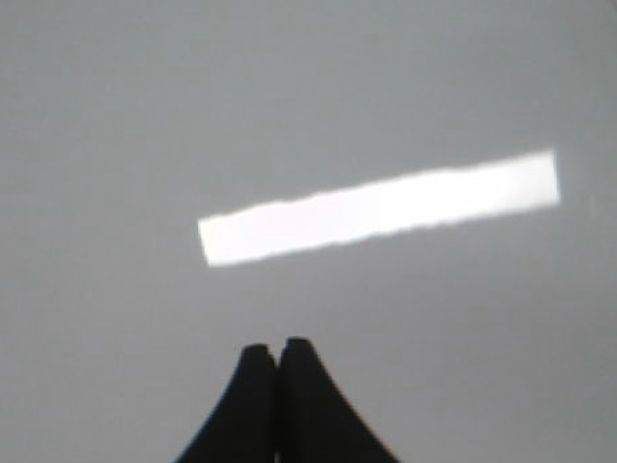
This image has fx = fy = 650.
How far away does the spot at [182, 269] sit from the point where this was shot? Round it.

11 in

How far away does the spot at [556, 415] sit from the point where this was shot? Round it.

10 in

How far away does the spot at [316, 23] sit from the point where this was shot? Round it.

14 in

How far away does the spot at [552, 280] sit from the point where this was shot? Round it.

11 in

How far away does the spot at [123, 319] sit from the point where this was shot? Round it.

11 in

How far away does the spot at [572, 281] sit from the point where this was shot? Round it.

11 in

